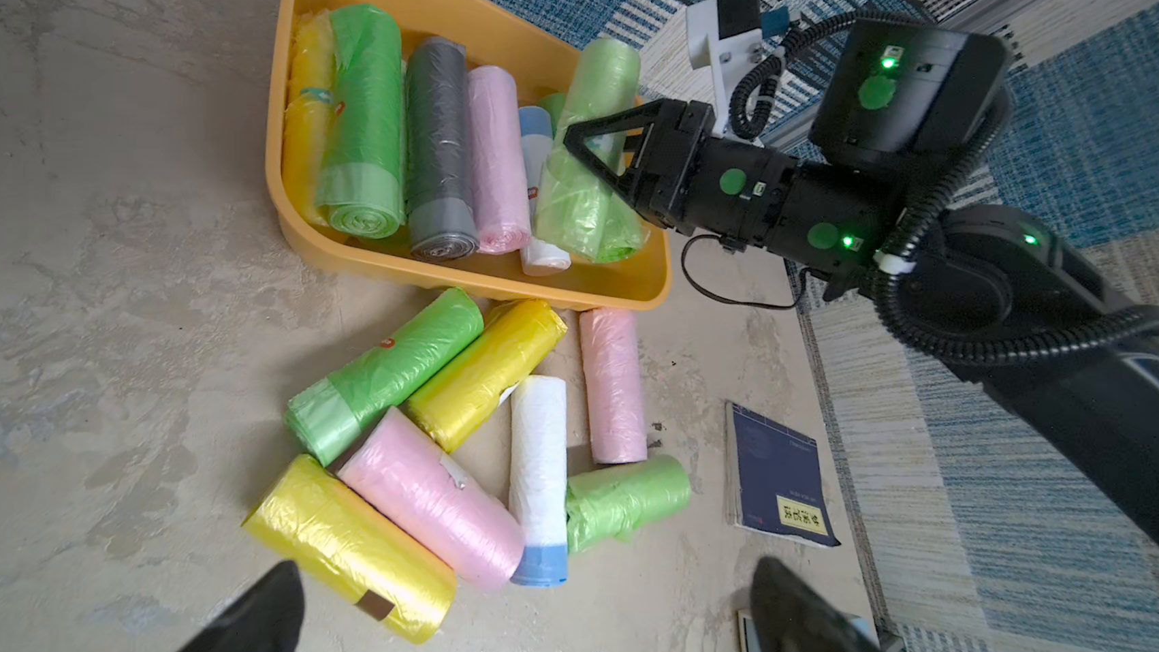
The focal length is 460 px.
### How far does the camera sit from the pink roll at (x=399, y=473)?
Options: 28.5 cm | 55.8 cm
28.5 cm

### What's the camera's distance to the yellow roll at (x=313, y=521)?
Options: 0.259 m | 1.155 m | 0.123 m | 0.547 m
0.259 m

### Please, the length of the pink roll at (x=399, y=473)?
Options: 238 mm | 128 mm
128 mm

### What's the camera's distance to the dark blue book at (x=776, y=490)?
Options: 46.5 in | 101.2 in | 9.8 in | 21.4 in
21.4 in

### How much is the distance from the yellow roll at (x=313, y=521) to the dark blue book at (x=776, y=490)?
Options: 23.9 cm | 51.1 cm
51.1 cm

